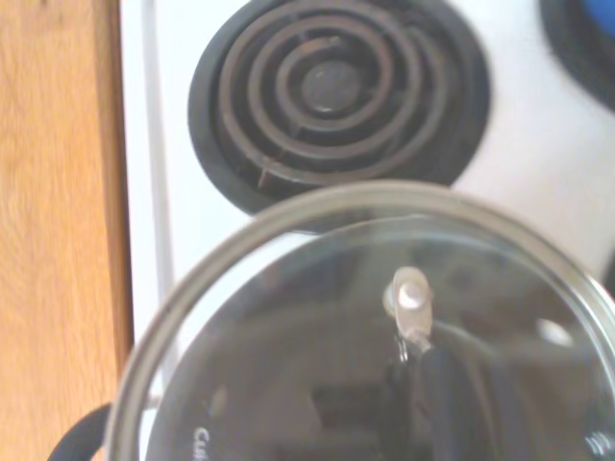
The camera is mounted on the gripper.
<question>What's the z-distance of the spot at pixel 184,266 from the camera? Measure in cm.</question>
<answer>~33.0 cm</answer>
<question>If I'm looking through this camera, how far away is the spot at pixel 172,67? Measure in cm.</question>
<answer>~36.4 cm</answer>
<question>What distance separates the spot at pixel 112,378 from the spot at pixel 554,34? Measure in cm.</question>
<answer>~33.3 cm</answer>
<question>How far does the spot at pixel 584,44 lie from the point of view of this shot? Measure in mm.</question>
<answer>~362 mm</answer>
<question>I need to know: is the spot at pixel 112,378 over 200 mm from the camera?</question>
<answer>yes</answer>
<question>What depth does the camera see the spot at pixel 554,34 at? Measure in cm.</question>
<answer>~36.5 cm</answer>
